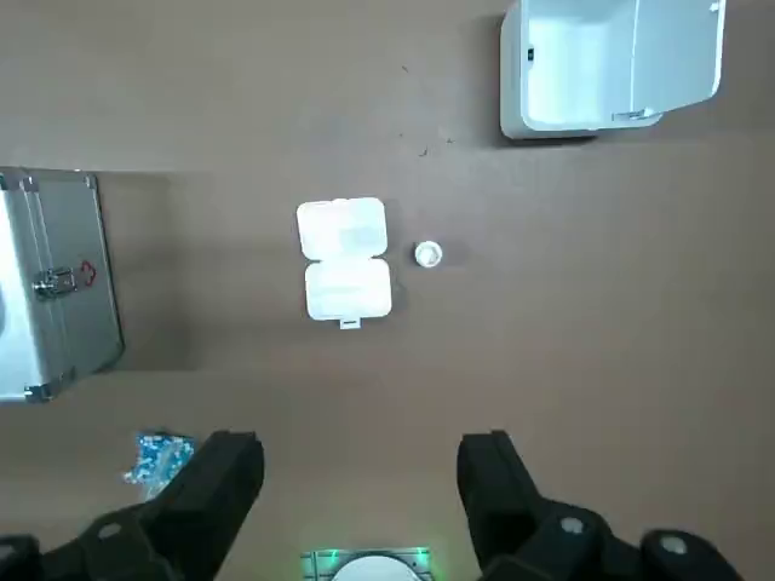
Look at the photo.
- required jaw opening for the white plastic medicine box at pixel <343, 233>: 9.7 centimeters.
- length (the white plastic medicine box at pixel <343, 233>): 16.3 centimeters.
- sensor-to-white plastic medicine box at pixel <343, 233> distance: 59.6 centimeters.
